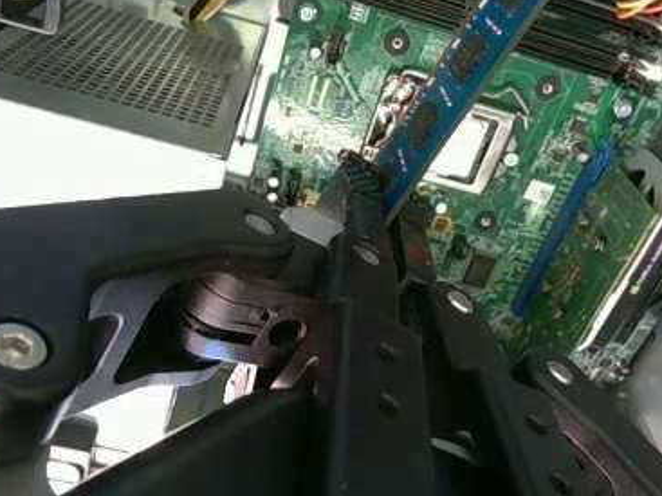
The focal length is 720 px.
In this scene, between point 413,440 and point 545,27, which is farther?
point 545,27

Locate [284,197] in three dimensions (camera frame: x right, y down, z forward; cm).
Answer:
(-2.4, -2.6, 36.9)

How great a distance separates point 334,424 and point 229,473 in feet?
0.04

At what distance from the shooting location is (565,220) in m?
0.36

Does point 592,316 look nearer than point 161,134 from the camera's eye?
No

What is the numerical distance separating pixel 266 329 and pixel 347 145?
0.817ft

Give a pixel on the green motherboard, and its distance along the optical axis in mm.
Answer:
(538,123), 348 mm

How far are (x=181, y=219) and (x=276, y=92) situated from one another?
0.818 ft

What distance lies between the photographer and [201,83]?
0.25m

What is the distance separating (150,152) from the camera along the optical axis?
205mm

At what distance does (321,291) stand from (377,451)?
0.04m

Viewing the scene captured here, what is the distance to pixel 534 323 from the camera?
1.223ft

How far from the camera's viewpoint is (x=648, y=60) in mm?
315

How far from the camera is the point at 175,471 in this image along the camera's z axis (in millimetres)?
71

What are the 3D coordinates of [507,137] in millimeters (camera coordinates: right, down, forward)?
(85, -53, 349)

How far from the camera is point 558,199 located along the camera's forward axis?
0.37m

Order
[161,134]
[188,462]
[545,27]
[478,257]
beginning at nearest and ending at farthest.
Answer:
[188,462] → [161,134] → [545,27] → [478,257]

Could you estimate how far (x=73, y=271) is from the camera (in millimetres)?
84
